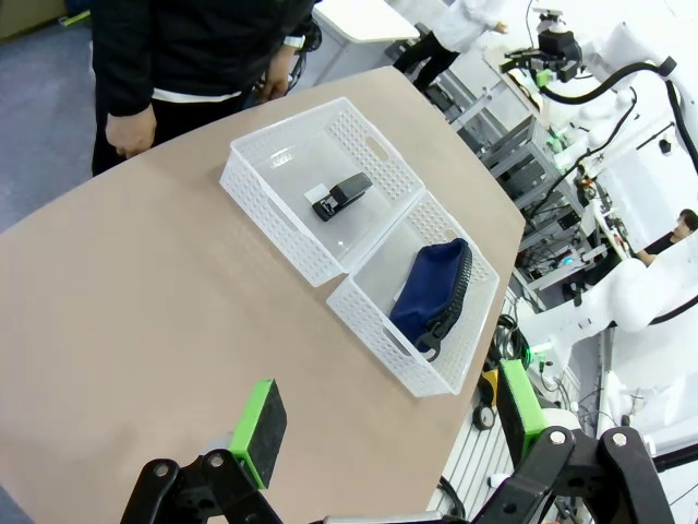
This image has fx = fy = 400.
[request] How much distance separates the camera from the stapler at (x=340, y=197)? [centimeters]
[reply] 58.3 centimeters
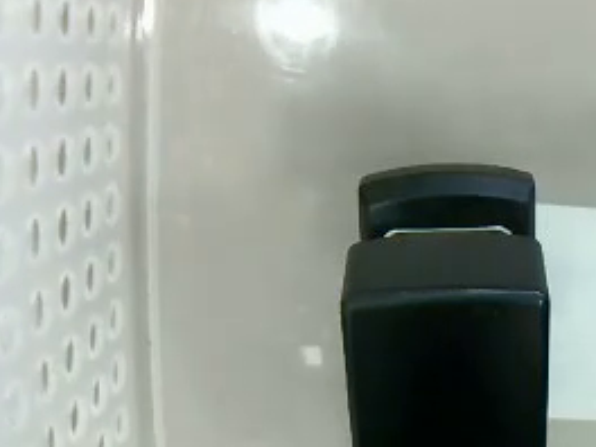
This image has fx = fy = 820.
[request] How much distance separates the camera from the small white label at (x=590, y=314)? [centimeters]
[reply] 17.4 centimeters
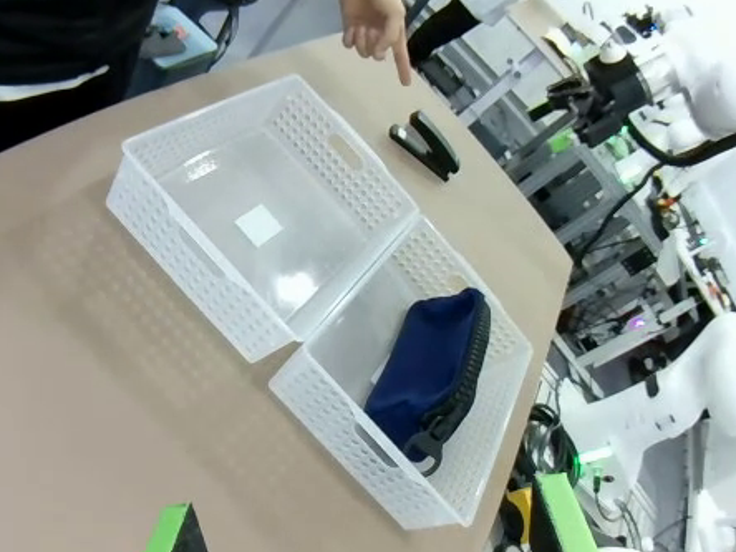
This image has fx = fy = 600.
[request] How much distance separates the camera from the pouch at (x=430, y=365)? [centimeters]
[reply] 57.6 centimeters
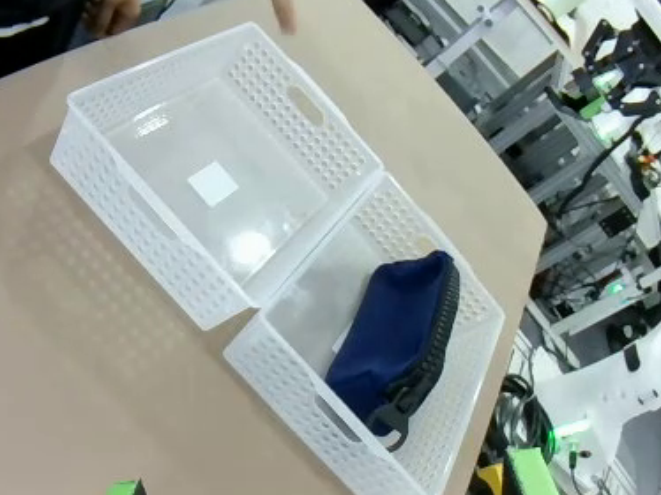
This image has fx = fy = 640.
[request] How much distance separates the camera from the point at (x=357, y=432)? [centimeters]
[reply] 46.8 centimeters
